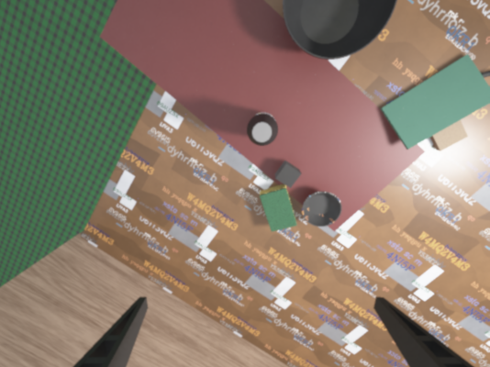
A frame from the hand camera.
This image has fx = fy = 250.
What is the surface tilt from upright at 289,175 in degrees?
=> About 90 degrees.
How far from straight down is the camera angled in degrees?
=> About 17 degrees.
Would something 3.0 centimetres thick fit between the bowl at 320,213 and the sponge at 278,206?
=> No.
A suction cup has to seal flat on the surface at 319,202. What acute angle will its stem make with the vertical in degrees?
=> About 0 degrees.
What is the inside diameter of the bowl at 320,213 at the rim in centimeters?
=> About 7.7 centimetres.
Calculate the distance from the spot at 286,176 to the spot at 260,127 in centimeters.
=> About 15.7 centimetres.
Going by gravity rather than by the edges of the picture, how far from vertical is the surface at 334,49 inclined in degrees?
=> About 38 degrees.
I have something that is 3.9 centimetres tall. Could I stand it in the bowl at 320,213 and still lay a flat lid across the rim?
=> No.
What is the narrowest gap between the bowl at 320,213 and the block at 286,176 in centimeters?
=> About 4.2 centimetres.
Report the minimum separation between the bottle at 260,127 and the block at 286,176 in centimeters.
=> About 5.9 centimetres.
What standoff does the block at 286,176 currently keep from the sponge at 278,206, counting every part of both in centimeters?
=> About 0.6 centimetres.
